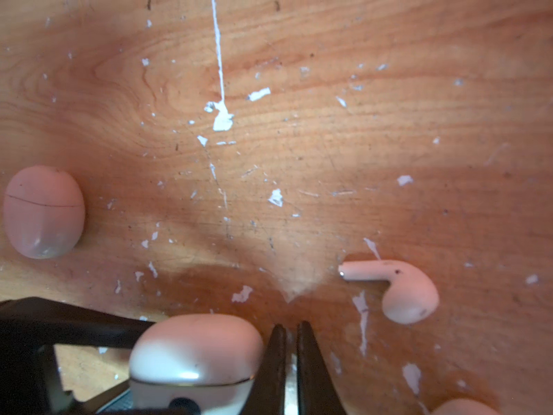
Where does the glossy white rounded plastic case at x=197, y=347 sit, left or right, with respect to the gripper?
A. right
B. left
B
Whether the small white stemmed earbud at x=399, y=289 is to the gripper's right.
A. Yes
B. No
A
